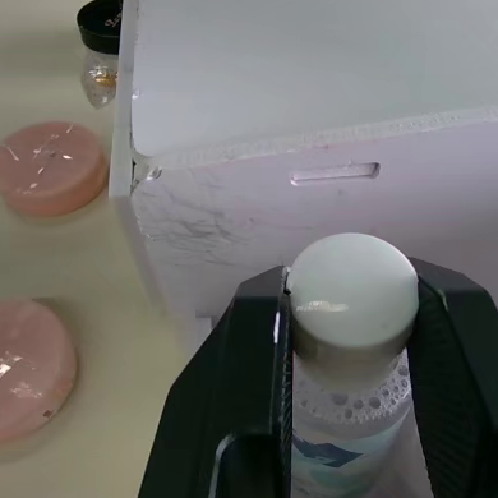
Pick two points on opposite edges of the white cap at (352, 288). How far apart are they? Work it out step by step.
Real size ≈ 2.8 cm
Edges: (346, 234), (365, 385)
Size in pixels = √((365 − 346)² + (385 − 234)²) = 152 px
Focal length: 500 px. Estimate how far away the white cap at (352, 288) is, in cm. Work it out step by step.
Depth = focal length × real size / size in pixels = 500 × 2.8 / 152 = 9.2 cm
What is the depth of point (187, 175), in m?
0.10
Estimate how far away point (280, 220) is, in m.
0.12
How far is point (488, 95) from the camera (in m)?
0.12
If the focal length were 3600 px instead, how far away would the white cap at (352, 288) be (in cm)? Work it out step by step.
Depth = focal length × real size / size in pixels = 3600 × 2.8 / 152 = 66.3 cm
